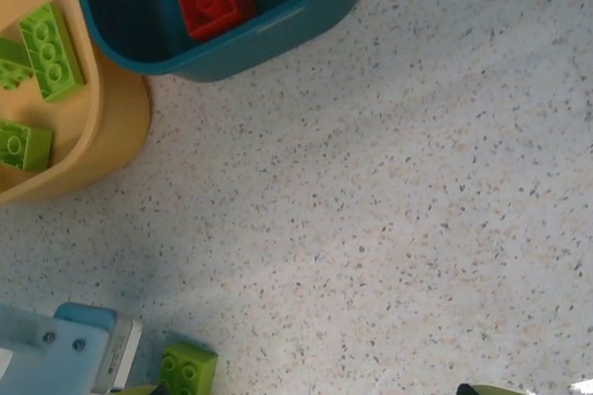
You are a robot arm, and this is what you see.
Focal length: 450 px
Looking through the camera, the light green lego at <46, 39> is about 32.2 centimeters away.
